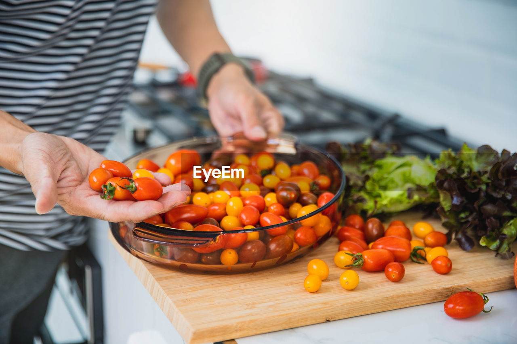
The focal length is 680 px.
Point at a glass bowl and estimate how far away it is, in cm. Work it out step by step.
Location: (188, 240)
Opposite edges: (120, 244), (343, 174)
Size in pixels = √((343 - 120)² + (244 - 174)²) = 234 px
Real size ≈ 26.0 cm
Depth = focal length × real size / size in pixels = 680 × 26.0 / 234 = 75.6 cm
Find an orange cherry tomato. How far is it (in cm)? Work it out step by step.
Location: (116, 168)
Opposite edges: (101, 163), (131, 174)
Size in pixels = √((131 - 101)² + (174 - 163)²) = 32 px
Real size ≈ 3.5 cm
Depth = focal length × real size / size in pixels = 680 × 3.5 / 32 = 74.4 cm
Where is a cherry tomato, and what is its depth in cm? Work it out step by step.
Location: (465, 305)
Opposite edges: (443, 308), (487, 301)
Size in pixels = √((487 - 443)² + (308 - 301)²) = 45 px
Real size ≈ 4.6 cm
Depth = focal length × real size / size in pixels = 680 × 4.6 / 45 = 69.5 cm
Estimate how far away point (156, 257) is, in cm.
73.9
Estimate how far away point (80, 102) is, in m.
0.99
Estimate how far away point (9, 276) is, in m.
1.02
